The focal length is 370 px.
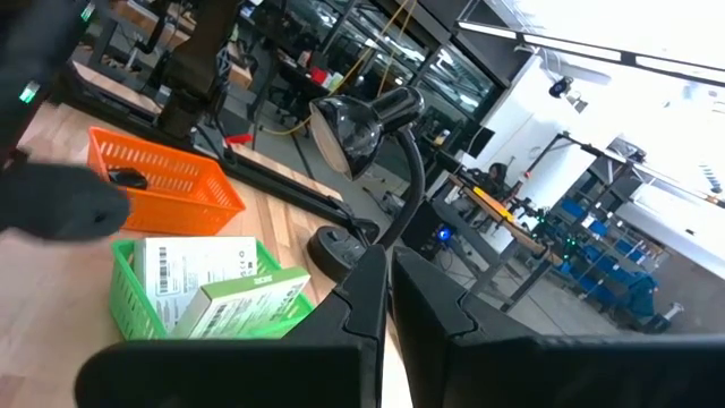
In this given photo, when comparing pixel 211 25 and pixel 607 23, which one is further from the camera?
pixel 607 23

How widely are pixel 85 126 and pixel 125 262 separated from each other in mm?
333

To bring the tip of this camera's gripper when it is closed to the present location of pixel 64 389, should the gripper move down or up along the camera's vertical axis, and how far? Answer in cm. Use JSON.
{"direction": "down", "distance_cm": 10.1}

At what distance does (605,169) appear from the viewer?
12.941 feet

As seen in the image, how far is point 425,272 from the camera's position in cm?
8.5

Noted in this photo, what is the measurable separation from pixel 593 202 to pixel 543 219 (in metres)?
1.15

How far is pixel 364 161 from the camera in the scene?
20.60 inches

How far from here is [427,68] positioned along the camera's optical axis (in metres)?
4.30

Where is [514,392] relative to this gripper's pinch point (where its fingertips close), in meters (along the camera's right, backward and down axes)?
(0.006, 0.070, 0.002)

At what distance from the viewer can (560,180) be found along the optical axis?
12.288 ft

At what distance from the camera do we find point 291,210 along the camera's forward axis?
2.204ft

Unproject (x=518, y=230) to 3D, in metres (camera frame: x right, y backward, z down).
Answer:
(1.302, -3.034, 0.235)

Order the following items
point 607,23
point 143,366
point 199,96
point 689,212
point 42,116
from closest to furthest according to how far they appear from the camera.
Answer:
point 143,366, point 42,116, point 199,96, point 607,23, point 689,212

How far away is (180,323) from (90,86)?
46.7 centimetres

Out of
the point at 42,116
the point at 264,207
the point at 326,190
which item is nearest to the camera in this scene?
the point at 42,116

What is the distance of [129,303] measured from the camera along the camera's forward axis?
0.27 m

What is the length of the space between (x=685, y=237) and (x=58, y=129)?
5.02 metres

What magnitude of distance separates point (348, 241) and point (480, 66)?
434.7 cm

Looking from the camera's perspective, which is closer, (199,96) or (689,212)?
(199,96)

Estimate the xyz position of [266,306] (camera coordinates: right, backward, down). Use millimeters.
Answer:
(-81, -315, 89)

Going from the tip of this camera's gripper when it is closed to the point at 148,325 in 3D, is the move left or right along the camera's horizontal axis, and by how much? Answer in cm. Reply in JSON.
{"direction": "left", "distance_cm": 15.9}

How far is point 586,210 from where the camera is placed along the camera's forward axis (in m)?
4.04

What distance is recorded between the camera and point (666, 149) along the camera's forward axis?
3694mm

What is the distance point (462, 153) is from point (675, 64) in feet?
6.64

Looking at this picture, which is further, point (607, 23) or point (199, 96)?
point (607, 23)

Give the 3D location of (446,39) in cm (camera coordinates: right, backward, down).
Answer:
(97.9, -416.7, -185.4)

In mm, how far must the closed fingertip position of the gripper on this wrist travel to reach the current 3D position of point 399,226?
460
